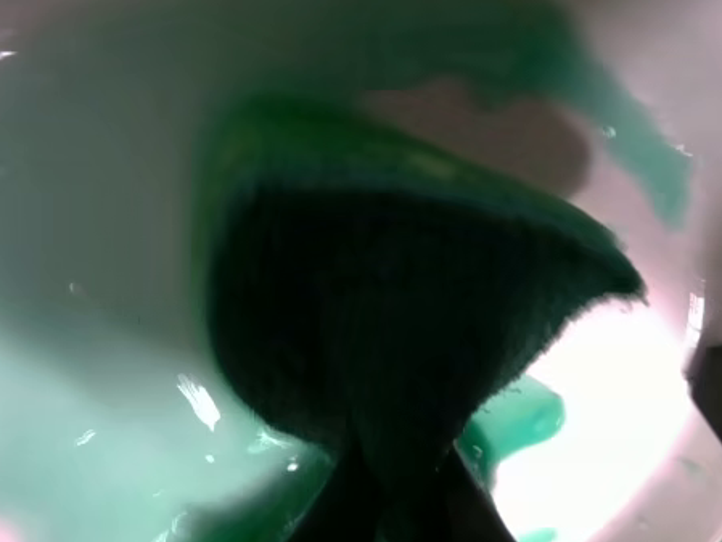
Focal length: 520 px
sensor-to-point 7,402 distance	9 centimetres.
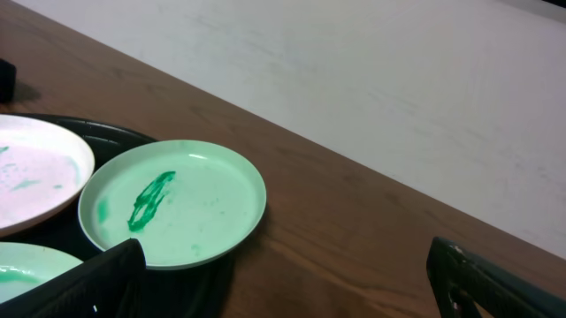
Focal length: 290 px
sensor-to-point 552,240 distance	57 centimetres.
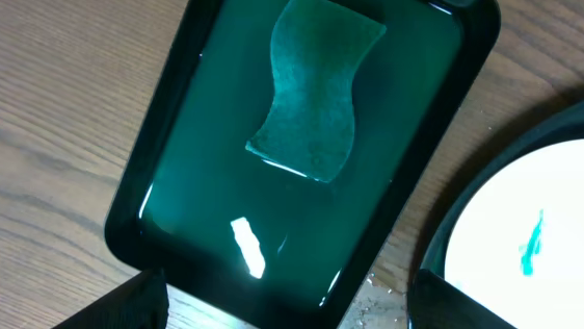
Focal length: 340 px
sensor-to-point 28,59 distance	27 centimetres.
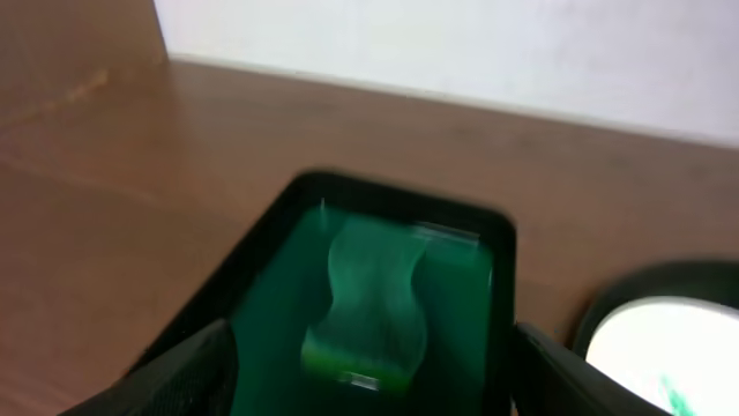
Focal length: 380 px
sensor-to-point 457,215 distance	32 centimetres.
